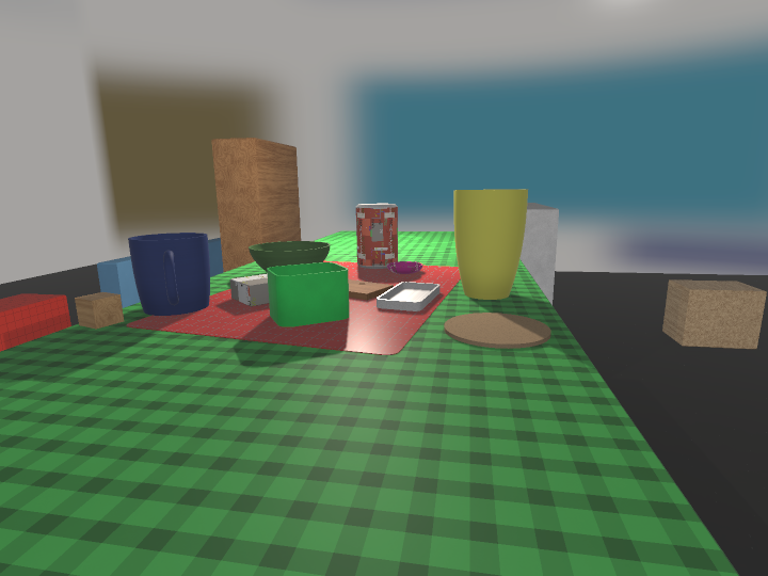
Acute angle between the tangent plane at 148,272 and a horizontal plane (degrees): 88 deg
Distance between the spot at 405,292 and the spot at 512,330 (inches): 7.5 inches
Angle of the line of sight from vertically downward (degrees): 77 deg
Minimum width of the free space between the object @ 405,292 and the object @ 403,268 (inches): 4.1 inches
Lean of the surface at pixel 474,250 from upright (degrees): 7 deg
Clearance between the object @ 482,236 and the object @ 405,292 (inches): 1.1 inches
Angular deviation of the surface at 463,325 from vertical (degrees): 90 deg
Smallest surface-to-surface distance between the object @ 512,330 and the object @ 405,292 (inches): 2.0 inches
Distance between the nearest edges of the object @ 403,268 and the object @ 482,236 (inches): 5.0 inches
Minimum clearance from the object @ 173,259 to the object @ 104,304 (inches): 0.9 inches
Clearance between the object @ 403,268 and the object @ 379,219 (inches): 0.5 inches
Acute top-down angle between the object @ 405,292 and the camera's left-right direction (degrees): 70 deg
